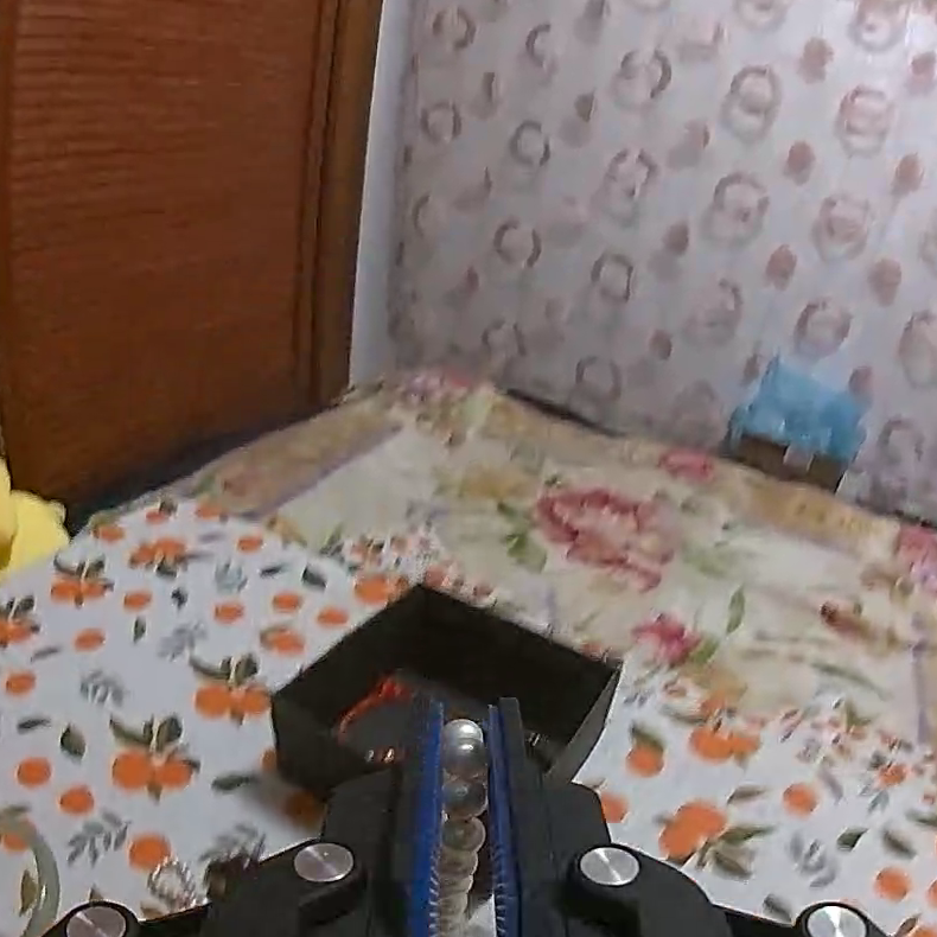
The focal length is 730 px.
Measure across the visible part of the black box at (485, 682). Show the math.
Physical span ~ 17.6 cm
Edge pixels: (272, 697), (618, 673)
Apparent span = sqrt((618 - 272)**2 + (697 - 673)**2) = 347 px
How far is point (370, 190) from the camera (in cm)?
222.0
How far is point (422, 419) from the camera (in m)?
1.453
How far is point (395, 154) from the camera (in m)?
2.163
